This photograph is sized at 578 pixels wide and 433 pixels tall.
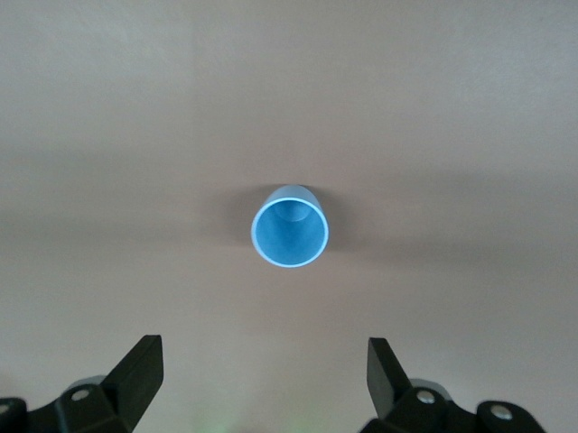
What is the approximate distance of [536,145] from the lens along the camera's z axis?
16.55 inches

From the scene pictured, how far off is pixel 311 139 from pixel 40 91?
33.5cm

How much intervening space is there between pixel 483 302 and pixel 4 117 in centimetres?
68.1

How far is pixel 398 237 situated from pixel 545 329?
267mm

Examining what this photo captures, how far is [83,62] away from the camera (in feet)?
1.340

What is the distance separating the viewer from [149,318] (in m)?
0.524

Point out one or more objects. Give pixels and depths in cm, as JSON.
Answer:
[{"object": "cup", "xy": [289, 225], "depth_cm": 45.5}]

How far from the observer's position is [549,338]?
508mm

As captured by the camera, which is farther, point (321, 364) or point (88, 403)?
point (321, 364)

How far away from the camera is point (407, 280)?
0.486m

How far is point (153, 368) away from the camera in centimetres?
14.1

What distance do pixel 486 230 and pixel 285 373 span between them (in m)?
0.362

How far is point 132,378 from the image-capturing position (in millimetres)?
121

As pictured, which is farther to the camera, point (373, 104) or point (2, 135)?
point (2, 135)

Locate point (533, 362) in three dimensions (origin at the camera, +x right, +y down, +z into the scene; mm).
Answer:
(366, 218, 523)

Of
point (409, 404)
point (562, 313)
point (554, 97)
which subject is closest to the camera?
point (409, 404)

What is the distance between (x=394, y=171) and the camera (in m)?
0.438

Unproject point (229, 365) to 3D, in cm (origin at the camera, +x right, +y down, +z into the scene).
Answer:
(-9.7, 23.3, 54.7)
